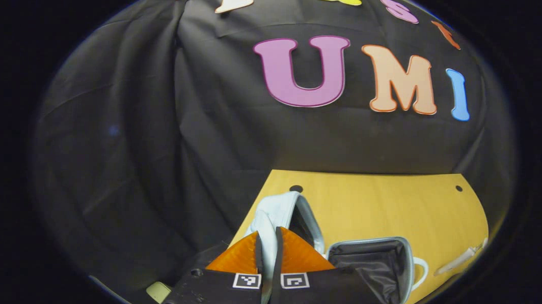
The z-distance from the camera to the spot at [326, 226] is 16.6 inches.
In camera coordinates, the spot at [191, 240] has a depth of 27.9 inches.
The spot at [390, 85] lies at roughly 15.5 inches from the camera.
